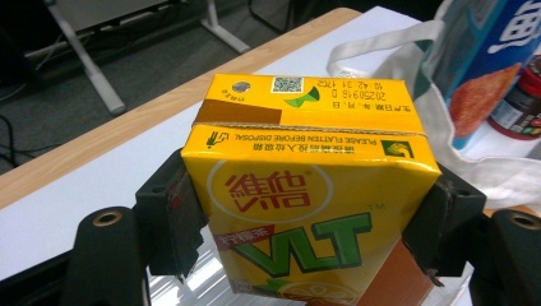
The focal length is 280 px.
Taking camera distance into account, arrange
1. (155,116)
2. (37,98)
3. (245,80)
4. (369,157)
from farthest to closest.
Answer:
(37,98) > (155,116) > (245,80) > (369,157)

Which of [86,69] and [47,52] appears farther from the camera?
[47,52]

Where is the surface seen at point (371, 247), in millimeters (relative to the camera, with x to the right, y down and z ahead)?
(35, 33, 95)

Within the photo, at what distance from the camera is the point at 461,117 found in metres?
0.27

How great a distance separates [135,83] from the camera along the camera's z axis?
1460mm

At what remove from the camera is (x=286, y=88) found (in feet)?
0.30

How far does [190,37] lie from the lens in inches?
67.91

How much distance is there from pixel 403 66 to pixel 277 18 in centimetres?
176.6

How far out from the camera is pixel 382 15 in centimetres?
52.6

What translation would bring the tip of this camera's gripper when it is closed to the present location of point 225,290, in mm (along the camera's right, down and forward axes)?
(-48, 110, 122)

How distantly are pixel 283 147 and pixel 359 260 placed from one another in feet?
0.19

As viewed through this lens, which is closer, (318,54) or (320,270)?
(320,270)

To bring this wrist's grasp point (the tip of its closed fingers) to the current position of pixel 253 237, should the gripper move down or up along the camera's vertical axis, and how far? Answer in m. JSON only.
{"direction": "down", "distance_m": 0.023}

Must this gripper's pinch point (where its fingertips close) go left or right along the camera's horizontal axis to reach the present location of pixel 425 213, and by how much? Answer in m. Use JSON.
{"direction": "right", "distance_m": 0.034}

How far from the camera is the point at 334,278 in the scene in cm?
12.1

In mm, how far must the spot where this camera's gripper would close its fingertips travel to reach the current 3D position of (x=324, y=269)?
42

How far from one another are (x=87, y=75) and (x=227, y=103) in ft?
5.88

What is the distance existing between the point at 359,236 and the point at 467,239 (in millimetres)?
30

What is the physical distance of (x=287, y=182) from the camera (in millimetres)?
77

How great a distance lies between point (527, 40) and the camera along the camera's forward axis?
0.736 feet

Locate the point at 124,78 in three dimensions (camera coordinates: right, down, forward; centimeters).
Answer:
(-79.1, -40.6, 149.0)

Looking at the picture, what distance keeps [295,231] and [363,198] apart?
0.087 feet

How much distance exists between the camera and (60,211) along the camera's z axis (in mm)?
291

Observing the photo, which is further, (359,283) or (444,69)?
(444,69)

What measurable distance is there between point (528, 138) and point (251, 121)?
38.5cm

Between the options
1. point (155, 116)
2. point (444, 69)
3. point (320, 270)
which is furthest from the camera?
point (155, 116)

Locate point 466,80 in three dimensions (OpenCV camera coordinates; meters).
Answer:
(0.168, -0.062, 0.235)
